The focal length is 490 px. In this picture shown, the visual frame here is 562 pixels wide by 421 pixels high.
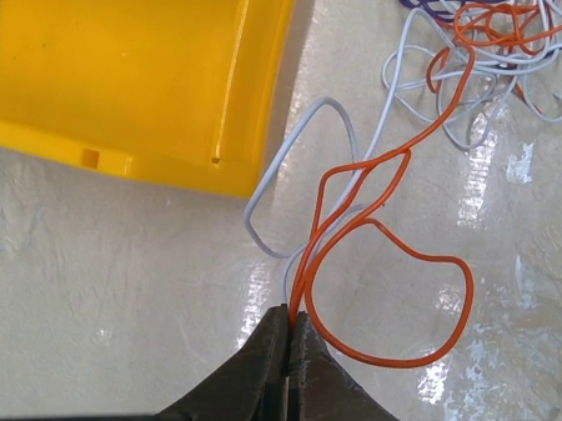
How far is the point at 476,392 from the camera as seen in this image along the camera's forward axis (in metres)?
0.246

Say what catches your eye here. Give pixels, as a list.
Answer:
- orange cable (470, 301)

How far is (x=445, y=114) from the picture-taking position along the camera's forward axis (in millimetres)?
246

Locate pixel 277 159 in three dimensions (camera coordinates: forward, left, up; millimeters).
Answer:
(253, 1, 26)

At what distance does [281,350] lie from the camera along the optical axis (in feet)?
0.348

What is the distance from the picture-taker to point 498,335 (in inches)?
9.64

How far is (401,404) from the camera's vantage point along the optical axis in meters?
0.252

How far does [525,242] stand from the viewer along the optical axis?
243 millimetres

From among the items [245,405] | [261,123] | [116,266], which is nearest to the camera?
[245,405]

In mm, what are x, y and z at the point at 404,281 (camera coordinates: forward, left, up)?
(253, -65, -38)

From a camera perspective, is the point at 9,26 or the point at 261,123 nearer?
the point at 261,123

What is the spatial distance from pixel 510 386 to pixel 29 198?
0.283 m

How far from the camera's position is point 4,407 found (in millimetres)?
284

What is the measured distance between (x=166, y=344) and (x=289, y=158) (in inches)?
4.83

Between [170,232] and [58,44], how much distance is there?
0.119m

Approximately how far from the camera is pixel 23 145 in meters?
0.200

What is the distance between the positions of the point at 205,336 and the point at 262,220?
0.235ft

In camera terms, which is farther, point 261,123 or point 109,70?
point 109,70
